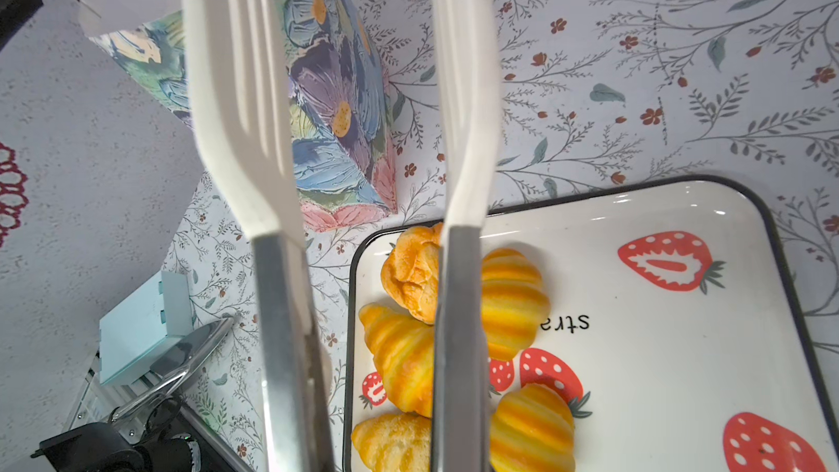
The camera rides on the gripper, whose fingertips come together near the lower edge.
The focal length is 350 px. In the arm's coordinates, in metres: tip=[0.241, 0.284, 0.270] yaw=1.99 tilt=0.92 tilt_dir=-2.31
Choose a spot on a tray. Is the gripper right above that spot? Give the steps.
Tray: at (683, 349)
Spot straight below the gripper: (380, 456)
Offset right in the image ≈ 0.125 m
Offset up in the image ≈ 0.042 m
Image right, in the arm's axes = (cos(yaw), sin(yaw)) = (cos(1.99), sin(1.99)) = (-0.407, 0.913)
Image up, in the arm's axes = (-sin(yaw), cos(yaw)) = (-0.913, -0.407)
Move = offset right · image right + offset up · image up = 0.125 · (-0.407, 0.913) + 0.042 · (-0.913, -0.407) = (-0.089, 0.097) m
Goal = tip + move = (0.241, 0.284) + (-0.089, 0.097) = (0.152, 0.381) m
Distance to move = √((-0.089)² + 0.097²) = 0.132 m
Lined up (within 0.02 m)? 0.132 ≥ 0.02, so no
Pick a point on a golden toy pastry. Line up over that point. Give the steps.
Golden toy pastry: at (393, 440)
Spot straight below the gripper: (380, 456)
Offset right in the image ≈ -0.100 m (measured parallel to the ground, though from here the point appears right of the landing spot)
Offset up in the image ≈ -0.020 m (measured parallel to the ground, though from here the point appears above the landing spot)
Image right, in the arm's axes = (cos(yaw), sin(yaw)) = (cos(1.99), sin(1.99)) = (-0.407, 0.913)
Image up, in the arm's axes = (-sin(yaw), cos(yaw)) = (-0.913, -0.407)
Move = offset right · image right + offset up · image up = -0.100 · (-0.407, 0.913) + (-0.020) · (-0.913, -0.407) = (0.059, -0.083) m
Goal = tip + move = (0.241, 0.284) + (0.059, -0.083) = (0.300, 0.201) m
Distance to move = √(0.059² + (-0.083)²) = 0.102 m
Lined up already (within 0.02 m)? 0.102 ≥ 0.02, so no
